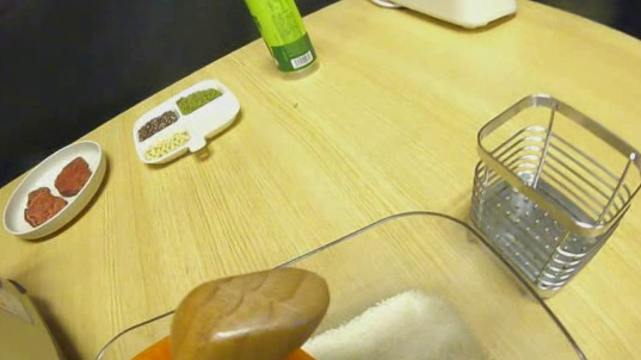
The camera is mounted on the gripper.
> What's the camera depth reading for the green bottle at (279,12)?
433 mm
> What's the camera depth reading for the small plate at (57,188)?
476 mm
> What's the camera depth reading for the wooden spoon at (240,337)?
81 mm
> What's the camera depth reading for the point at (167,53)?
641 mm
> What's the camera depth reading for the point at (189,131)?
476 mm
> What's the camera depth reading for the point at (444,143)?
348 mm
> what is distance of the point at (110,84) to the camera
623 mm
